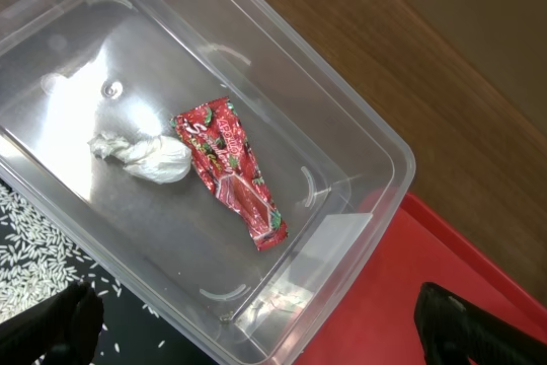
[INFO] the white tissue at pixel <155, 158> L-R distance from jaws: left by 3 in
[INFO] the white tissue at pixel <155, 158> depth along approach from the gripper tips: 6 in
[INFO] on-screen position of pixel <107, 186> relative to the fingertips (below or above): above
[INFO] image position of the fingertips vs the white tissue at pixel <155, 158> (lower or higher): lower
